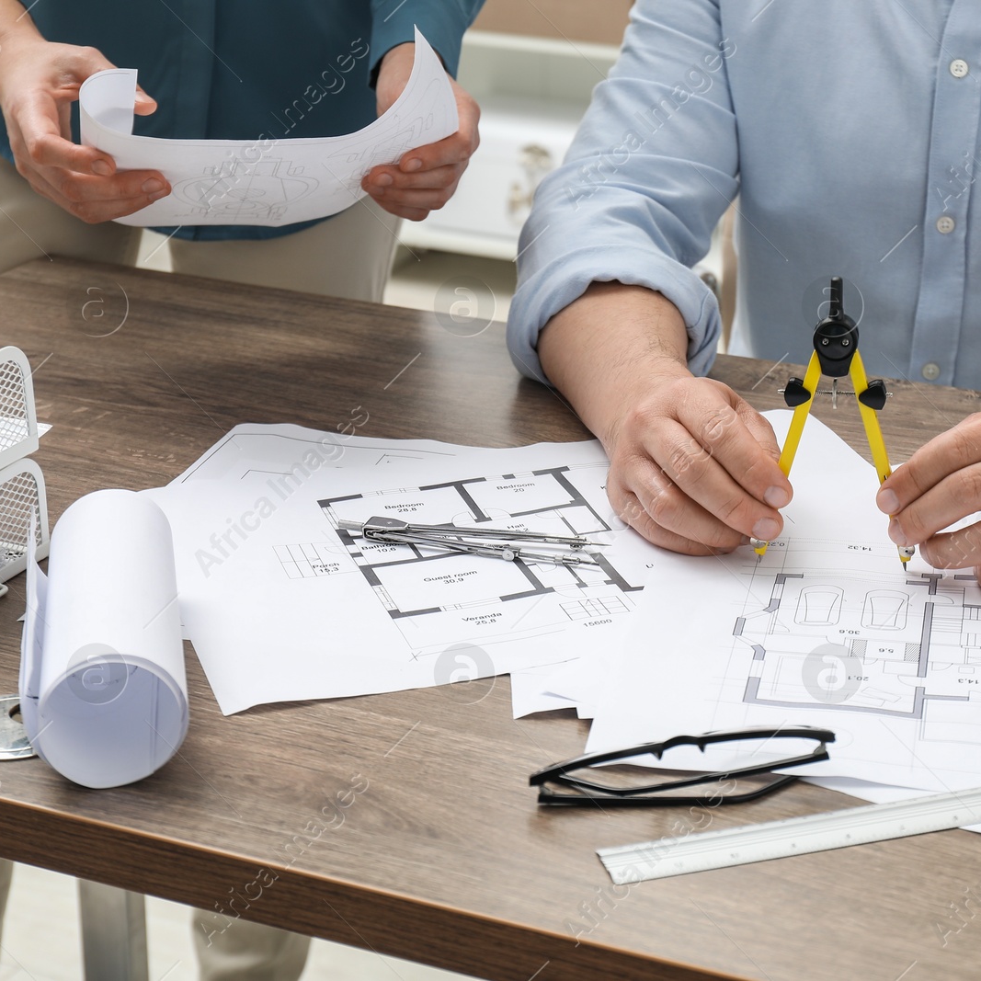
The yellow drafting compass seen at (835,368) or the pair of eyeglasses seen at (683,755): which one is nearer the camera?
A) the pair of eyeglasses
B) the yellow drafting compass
A

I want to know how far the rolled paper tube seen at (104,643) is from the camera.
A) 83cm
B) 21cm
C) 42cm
A

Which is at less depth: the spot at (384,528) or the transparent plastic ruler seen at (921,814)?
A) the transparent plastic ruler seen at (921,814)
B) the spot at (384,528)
A

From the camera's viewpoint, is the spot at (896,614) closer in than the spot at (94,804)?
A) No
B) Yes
A

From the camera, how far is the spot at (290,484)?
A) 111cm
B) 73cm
A

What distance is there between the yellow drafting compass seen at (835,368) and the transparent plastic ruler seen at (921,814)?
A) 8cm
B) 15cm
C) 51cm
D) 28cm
D

